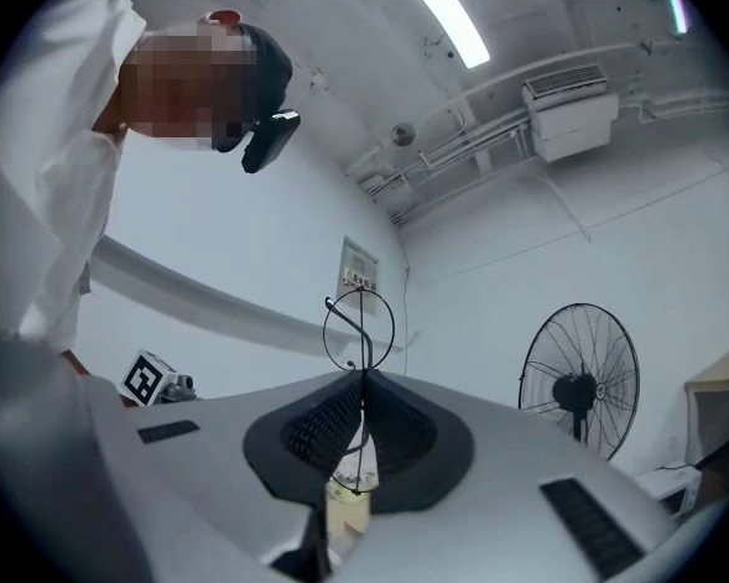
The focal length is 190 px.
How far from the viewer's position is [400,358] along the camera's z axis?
5.560 ft

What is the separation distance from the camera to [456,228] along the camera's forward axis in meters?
1.833

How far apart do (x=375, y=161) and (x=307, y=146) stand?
2.291 feet

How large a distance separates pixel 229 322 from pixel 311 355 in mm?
525

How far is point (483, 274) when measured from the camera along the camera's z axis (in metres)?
1.506

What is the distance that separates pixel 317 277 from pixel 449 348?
4.046 ft

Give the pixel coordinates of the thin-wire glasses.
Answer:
(359, 331)

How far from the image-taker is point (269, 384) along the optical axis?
90.0cm

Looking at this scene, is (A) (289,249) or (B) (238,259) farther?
(A) (289,249)

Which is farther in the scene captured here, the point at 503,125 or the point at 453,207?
the point at 453,207

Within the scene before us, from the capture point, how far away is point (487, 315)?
138.1 centimetres

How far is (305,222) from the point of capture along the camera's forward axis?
46.89 inches

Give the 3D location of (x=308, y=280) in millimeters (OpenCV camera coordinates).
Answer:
(-337, -66, 1103)

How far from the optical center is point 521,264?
4.225 feet

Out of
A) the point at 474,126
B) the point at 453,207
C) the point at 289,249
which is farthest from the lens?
the point at 453,207

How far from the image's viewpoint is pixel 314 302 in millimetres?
1094

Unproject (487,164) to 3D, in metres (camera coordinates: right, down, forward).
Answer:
(1.371, -1.417, 1.577)

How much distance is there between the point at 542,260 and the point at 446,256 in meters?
0.914
